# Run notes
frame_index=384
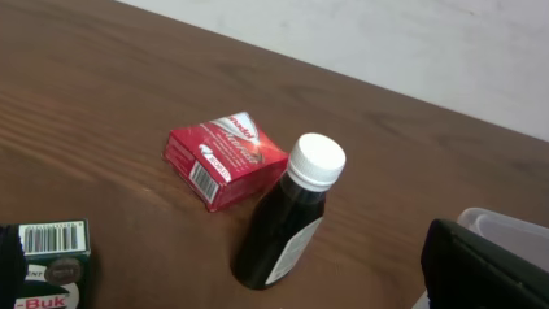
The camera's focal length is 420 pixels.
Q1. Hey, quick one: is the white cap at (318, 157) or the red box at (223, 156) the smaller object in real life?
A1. white cap

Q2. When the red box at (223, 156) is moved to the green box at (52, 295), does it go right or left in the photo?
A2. left

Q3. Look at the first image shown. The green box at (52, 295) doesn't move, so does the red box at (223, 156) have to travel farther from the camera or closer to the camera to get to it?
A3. closer

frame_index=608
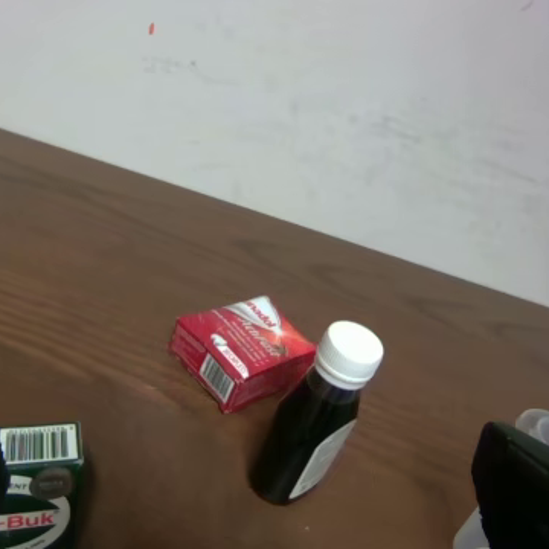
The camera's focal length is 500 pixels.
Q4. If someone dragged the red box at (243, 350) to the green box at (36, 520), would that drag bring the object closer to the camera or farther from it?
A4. closer

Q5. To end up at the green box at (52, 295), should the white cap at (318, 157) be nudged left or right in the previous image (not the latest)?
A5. left

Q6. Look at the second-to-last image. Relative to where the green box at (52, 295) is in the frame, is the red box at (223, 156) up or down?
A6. up

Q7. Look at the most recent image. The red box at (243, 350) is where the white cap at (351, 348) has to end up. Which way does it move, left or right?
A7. left

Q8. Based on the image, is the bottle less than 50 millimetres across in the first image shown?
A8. yes

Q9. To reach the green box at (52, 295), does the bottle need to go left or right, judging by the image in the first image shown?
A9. left

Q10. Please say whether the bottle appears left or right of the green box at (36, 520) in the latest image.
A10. right

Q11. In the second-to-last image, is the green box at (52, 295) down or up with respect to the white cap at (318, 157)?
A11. down

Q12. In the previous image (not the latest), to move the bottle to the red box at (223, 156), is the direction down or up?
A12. up

